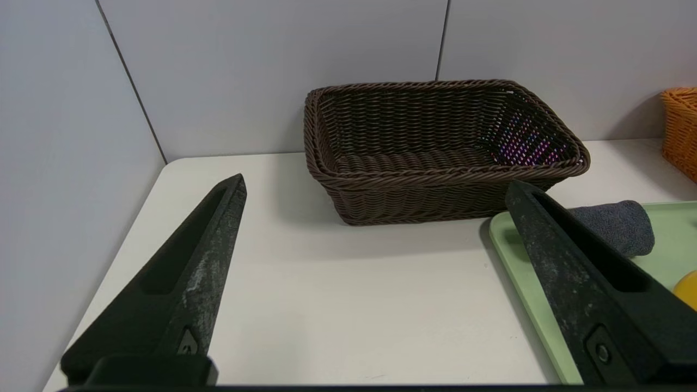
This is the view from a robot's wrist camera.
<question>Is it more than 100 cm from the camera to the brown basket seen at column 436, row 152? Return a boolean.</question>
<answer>false</answer>
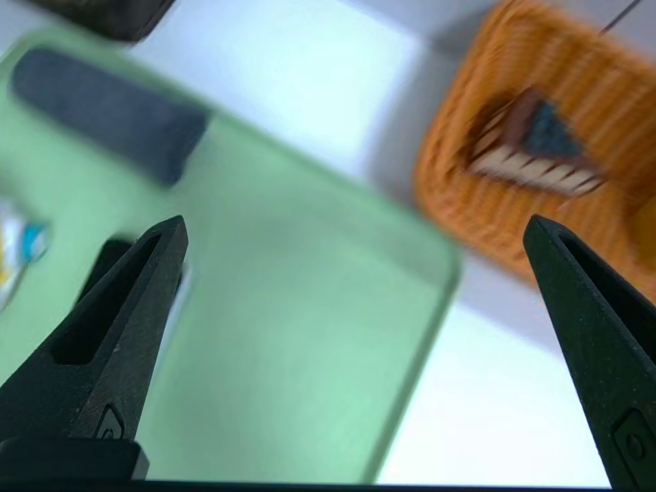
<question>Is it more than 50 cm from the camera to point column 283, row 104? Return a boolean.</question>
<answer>false</answer>
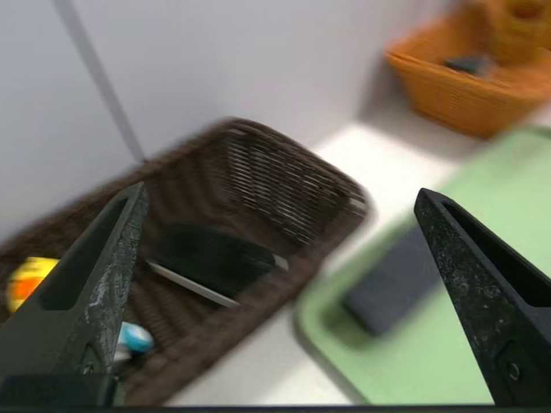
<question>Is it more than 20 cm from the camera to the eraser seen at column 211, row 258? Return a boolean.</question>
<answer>true</answer>
